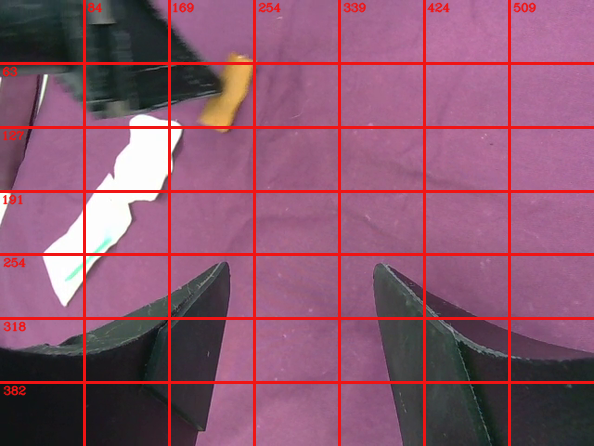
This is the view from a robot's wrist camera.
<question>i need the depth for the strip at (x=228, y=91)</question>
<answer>Around 272 mm.</answer>
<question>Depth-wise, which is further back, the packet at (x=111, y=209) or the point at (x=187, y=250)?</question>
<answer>Probably the packet at (x=111, y=209).</answer>
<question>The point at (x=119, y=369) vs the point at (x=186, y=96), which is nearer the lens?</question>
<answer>Looks like the point at (x=119, y=369).</answer>
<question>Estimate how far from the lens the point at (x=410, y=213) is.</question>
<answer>Looks like 212 mm.</answer>
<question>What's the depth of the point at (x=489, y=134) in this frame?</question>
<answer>Depth: 197 mm.</answer>
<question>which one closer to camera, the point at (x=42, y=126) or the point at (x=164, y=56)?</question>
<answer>Should be the point at (x=164, y=56).</answer>
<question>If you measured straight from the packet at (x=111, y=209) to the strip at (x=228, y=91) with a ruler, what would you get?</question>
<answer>About 157 mm apart.</answer>
